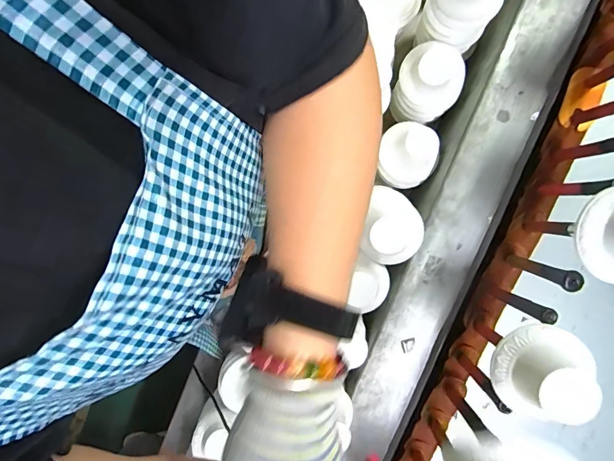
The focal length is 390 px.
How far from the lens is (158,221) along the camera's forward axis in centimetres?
19.8

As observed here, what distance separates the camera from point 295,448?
21.9 cm

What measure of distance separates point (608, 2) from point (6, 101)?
70.4cm

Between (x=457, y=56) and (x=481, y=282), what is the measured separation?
348 millimetres

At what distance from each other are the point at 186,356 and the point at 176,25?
0.96 metres

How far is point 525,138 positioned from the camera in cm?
57.5

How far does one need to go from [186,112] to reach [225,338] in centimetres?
16.0

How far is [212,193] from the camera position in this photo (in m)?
0.23

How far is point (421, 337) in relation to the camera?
23.27 inches

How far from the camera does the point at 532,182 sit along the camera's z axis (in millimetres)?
565

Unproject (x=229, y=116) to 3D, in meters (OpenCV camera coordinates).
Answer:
(-0.047, -0.068, 0.235)

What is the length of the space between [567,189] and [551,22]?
0.25 meters

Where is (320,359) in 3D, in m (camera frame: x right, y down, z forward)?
(0.008, 0.075, 0.226)

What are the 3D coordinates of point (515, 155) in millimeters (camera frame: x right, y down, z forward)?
(306, -110, 577)

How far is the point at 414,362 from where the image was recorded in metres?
0.59

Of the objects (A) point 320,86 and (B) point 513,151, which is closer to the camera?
(A) point 320,86

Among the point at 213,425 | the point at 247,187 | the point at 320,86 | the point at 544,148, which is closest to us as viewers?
the point at 320,86

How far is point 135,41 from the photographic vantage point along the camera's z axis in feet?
0.56

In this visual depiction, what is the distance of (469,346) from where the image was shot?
0.56 meters

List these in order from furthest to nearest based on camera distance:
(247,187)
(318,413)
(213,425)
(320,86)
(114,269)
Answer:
(213,425) > (247,187) > (320,86) > (318,413) > (114,269)

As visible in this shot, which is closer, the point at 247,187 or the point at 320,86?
the point at 320,86

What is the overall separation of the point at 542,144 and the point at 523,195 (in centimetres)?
7.5

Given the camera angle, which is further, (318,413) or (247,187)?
(247,187)
